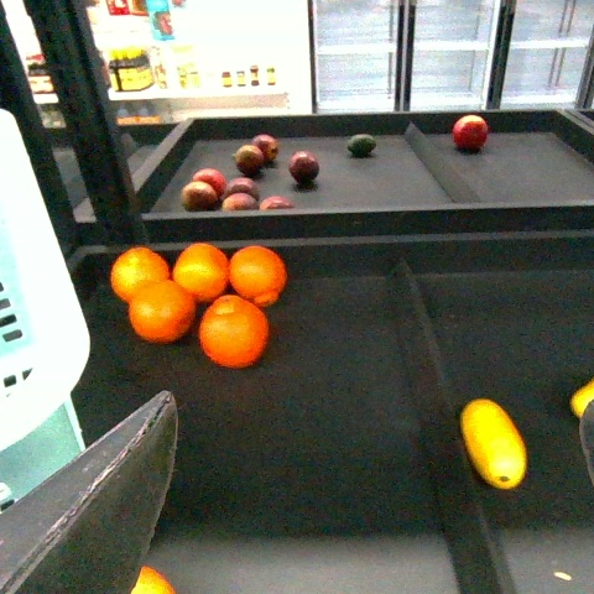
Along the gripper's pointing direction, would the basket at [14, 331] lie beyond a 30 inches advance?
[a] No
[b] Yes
a
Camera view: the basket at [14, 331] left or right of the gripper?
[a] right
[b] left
b
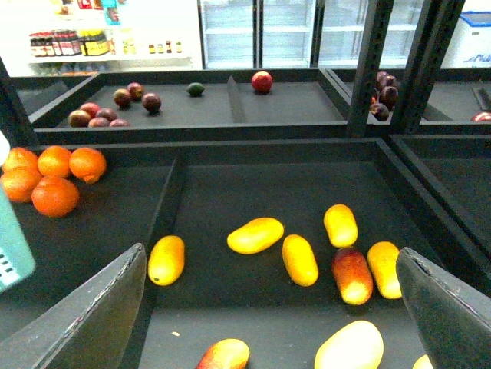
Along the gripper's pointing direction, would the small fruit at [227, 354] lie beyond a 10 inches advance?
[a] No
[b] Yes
a
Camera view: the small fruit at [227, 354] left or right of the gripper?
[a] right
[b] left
b
